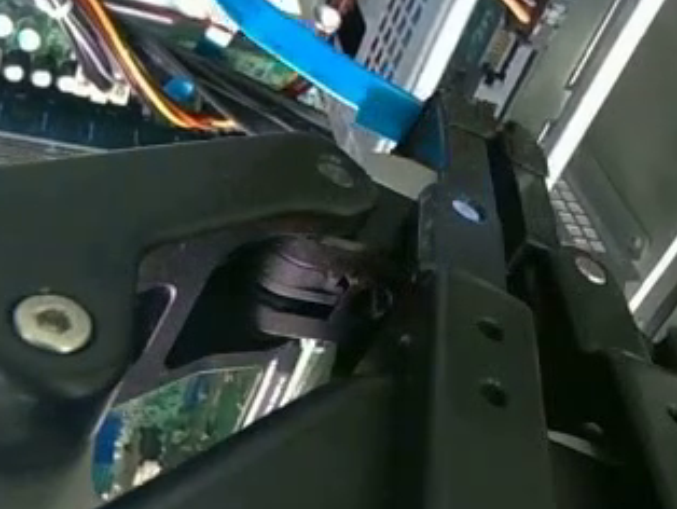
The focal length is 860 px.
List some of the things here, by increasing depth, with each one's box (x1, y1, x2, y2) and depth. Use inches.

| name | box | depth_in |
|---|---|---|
| black cable bundle | [123, 17, 328, 136] | 10.9 |
| green circuit board | [93, 367, 263, 498] | 17.6 |

